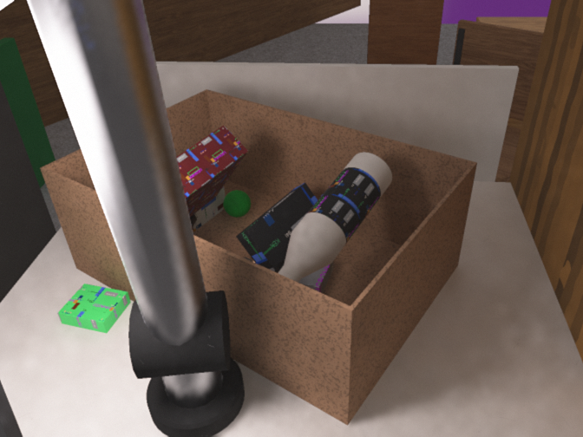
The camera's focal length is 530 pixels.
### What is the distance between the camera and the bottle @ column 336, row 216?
It's roughly 78.3cm from the lens.

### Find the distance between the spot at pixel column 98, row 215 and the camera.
The spot at pixel column 98, row 215 sits about 85.4cm away.

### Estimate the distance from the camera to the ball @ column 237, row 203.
109.5cm.

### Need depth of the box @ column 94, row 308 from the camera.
About 89.3cm from the camera.

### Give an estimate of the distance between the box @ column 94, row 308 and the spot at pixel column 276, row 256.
They're about 31.4cm apart.

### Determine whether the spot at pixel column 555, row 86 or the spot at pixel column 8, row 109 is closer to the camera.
The spot at pixel column 555, row 86.

